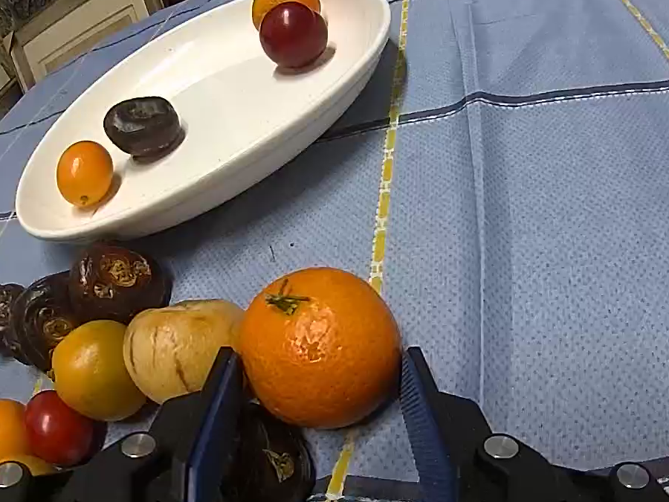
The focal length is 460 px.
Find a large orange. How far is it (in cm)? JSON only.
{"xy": [320, 343], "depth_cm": 10.9}
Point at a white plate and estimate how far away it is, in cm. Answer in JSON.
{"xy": [250, 118], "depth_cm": 24.8}
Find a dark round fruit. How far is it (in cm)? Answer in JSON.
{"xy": [291, 30], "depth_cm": 23.8}
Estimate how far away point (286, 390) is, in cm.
11.0
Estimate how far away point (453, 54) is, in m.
0.23
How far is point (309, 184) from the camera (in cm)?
20.3
